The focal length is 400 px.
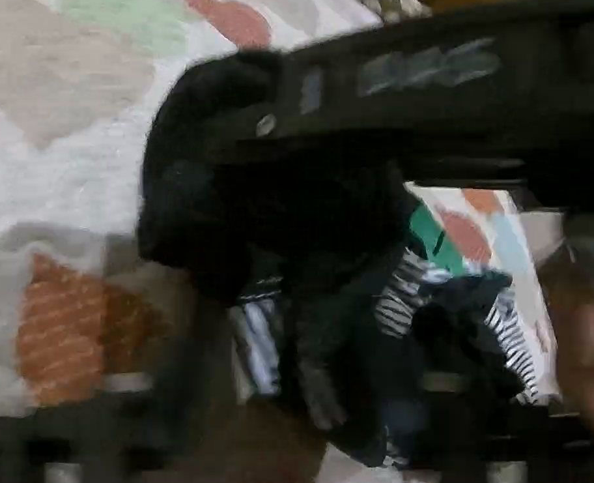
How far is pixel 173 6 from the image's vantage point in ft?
0.82

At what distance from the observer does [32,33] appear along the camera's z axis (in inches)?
6.05

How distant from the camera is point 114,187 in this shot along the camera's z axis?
154 millimetres

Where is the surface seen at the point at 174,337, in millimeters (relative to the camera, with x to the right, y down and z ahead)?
(-45, 36, 141)

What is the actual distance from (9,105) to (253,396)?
0.16 m

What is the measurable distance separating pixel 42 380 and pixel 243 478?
79 millimetres

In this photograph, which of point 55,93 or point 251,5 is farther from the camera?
point 251,5

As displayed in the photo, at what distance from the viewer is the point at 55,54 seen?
0.16 m

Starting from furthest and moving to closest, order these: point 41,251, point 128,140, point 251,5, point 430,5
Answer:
1. point 430,5
2. point 251,5
3. point 128,140
4. point 41,251

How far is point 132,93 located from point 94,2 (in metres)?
0.09

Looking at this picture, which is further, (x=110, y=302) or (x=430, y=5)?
(x=430, y=5)

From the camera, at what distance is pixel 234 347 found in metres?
0.16

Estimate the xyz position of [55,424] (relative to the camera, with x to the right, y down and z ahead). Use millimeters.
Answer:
(-53, 42, 71)

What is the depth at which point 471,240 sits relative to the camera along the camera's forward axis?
0.39 m

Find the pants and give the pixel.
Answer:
(327,311)

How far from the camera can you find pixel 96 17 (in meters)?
0.19

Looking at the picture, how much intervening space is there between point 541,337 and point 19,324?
19.96 inches

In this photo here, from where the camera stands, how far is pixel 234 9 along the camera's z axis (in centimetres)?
31.0
